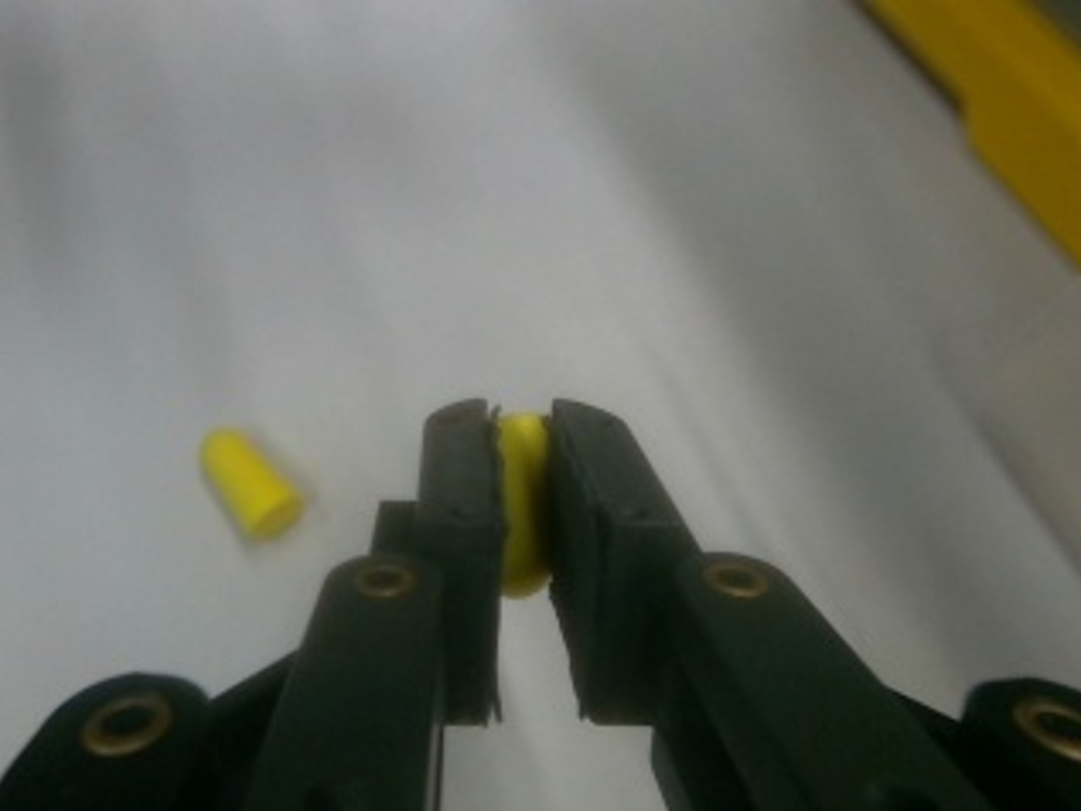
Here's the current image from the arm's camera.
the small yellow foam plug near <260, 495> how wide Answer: The width across the small yellow foam plug near <260, 495> works out to 11 millimeters.
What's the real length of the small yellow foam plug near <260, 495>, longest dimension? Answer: The estimate for the length of the small yellow foam plug near <260, 495> is 25 millimeters.
